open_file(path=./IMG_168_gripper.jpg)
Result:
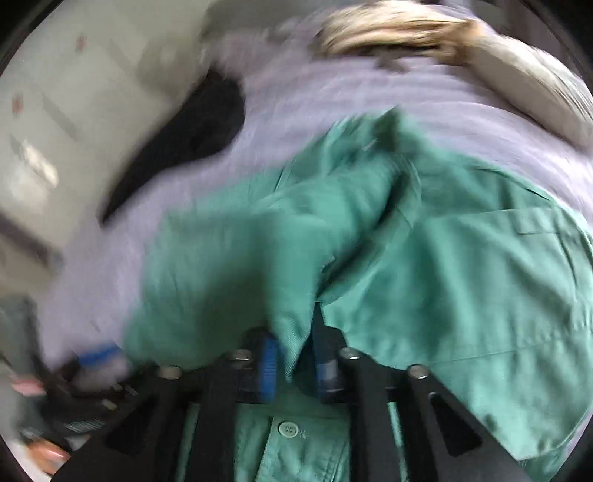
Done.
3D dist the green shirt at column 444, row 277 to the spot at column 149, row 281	11.6 inches
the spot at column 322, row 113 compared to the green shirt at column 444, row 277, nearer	the green shirt at column 444, row 277
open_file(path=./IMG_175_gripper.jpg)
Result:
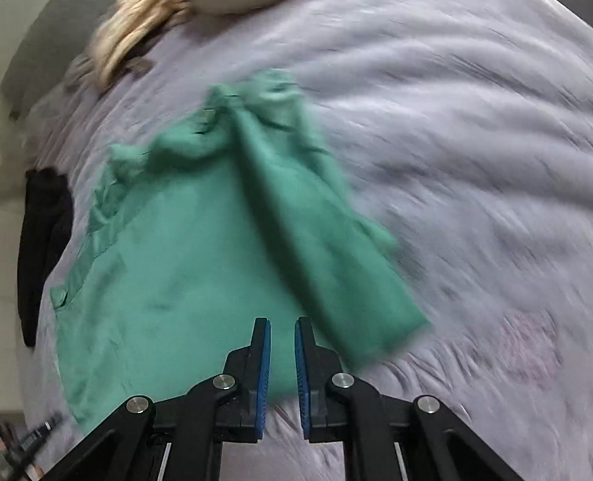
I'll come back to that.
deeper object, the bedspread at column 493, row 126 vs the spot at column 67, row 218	the spot at column 67, row 218
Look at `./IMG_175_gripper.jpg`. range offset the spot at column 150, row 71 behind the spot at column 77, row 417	5.9 inches
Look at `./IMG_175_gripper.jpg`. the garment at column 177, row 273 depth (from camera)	9.6 inches
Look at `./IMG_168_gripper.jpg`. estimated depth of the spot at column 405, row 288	5.2 inches
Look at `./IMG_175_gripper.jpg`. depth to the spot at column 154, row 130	13.6 inches
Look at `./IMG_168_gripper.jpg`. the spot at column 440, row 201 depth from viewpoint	5.9 inches
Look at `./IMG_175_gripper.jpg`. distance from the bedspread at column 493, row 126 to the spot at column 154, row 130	15.8 inches
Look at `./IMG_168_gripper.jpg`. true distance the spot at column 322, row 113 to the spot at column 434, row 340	12.0 inches
